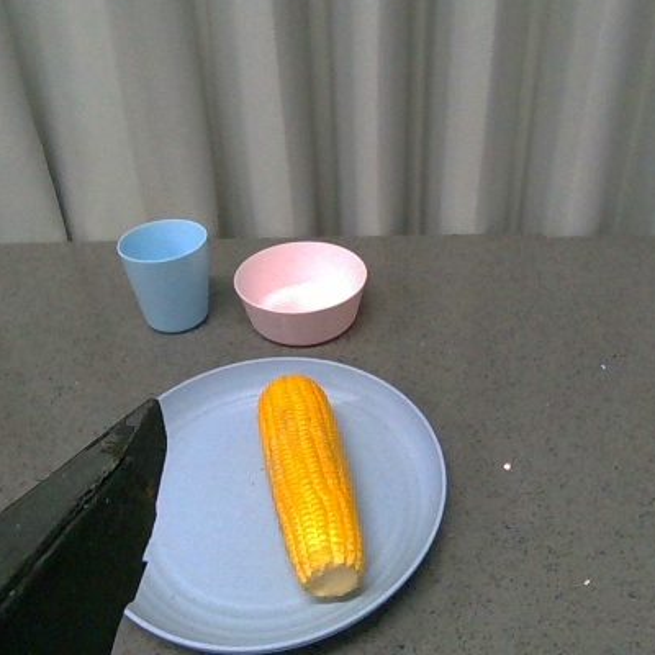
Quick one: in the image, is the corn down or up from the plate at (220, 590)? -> up
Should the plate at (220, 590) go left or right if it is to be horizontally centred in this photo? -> right
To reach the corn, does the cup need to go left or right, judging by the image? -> right
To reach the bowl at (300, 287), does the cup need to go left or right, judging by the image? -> right
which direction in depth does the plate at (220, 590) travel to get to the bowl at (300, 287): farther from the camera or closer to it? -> farther
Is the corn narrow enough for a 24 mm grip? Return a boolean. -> false
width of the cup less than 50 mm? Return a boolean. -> false
